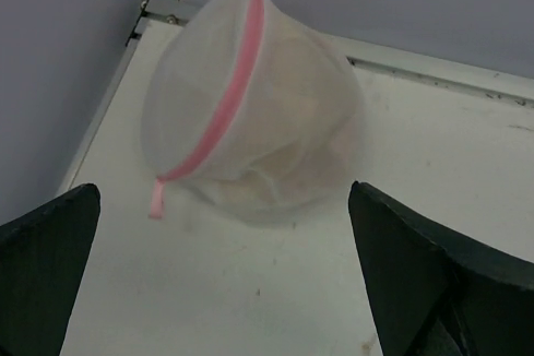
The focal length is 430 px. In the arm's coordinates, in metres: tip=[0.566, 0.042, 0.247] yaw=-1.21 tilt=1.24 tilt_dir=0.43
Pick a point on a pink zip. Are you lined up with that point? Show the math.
Pink zip: pixel (225, 101)
Where the gripper would land if lowered straight down: (291, 251)
Error right in the image ≈ -0.024 m
Error up in the image ≈ 0.074 m
Image right, in the arm's axes = (cos(yaw), sin(yaw)) = (cos(-1.21), sin(-1.21)) = (0.353, -0.936)
Image up, in the arm's axes = (-sin(yaw), cos(yaw)) = (0.936, 0.353)
Move = error right × image right + error up × image up = -0.024 × (0.353, -0.936) + 0.074 × (0.936, 0.353) = (0.061, 0.049) m
Target = tip + move = (0.566, 0.042) + (0.061, 0.049) = (0.627, 0.091) m
Length of the move = √(0.061² + 0.049²) = 0.078 m
Lined up (within 0.02 m)? 0.078 ≥ 0.02, so no
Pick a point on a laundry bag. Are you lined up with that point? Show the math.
Laundry bag: pixel (251, 111)
Where the gripper would land if lowered straight down: (291, 251)
Error right in the image ≈ -0.009 m
Error up in the image ≈ 0.070 m
Image right, in the arm's axes = (cos(yaw), sin(yaw)) = (cos(-1.21), sin(-1.21)) = (0.353, -0.936)
Image up, in the arm's axes = (-sin(yaw), cos(yaw)) = (0.936, 0.353)
Move = error right × image right + error up × image up = -0.009 × (0.353, -0.936) + 0.070 × (0.936, 0.353) = (0.062, 0.033) m
Target = tip + move = (0.566, 0.042) + (0.062, 0.033) = (0.628, 0.075) m
Length of the move = √(0.062² + 0.033²) = 0.070 m
Lined up (within 0.02 m)? 0.070 ≥ 0.02, so no
